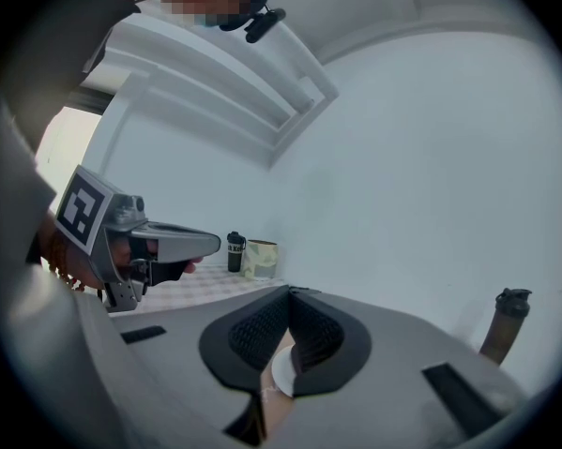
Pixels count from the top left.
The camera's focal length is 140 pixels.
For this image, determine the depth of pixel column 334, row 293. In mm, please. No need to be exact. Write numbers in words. five hundred eighteen millimetres
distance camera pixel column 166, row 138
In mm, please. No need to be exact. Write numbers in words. five hundred forty-three millimetres
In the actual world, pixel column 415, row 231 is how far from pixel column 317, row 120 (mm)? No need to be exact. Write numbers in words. seven hundred twenty-three millimetres
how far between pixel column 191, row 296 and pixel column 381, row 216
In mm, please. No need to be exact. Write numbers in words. seven hundred three millimetres
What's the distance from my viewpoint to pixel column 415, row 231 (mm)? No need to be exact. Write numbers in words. three hundred thirty-four millimetres
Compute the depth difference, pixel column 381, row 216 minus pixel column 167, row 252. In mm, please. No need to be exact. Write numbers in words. two hundred ninety-nine millimetres
